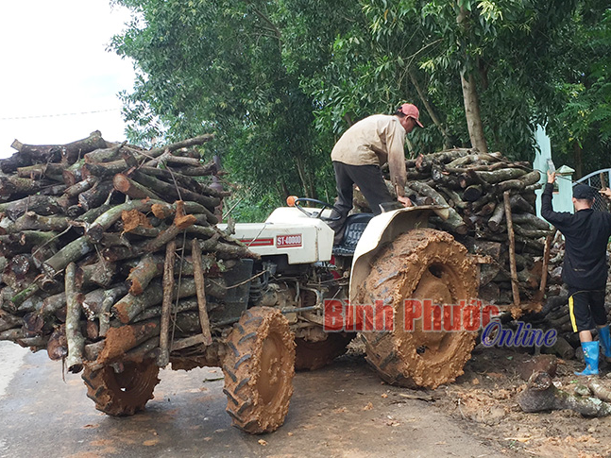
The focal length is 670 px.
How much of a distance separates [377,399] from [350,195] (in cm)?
212

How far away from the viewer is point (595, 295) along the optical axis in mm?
6836

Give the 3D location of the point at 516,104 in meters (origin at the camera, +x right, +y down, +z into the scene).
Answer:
(3.60, -2.13, 11.52)

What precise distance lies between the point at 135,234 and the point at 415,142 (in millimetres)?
9416

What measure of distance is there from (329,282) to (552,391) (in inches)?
92.2

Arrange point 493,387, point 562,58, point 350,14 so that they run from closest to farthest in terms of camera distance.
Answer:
point 493,387, point 562,58, point 350,14

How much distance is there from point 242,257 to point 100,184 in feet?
4.35

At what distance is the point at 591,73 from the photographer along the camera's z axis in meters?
13.6

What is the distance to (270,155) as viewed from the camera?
20.4 metres

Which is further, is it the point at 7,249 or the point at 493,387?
the point at 493,387

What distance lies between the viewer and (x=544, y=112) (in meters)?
11.7

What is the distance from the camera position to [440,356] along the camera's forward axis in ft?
22.1

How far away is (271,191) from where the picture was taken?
78.3 feet

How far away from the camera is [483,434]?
5.26 m

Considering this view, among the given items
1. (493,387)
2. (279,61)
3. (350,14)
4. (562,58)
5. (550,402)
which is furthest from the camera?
(279,61)

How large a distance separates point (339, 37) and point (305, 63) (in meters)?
4.26

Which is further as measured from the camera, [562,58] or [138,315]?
[562,58]

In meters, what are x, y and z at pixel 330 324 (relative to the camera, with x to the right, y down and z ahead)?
(0.25, 0.93, 6.53)

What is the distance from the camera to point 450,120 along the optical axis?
13.1 meters

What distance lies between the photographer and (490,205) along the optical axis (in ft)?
24.4

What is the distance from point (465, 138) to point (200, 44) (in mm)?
8730

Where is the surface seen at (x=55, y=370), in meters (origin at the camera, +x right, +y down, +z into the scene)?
(-3.32, 1.88, 8.86)
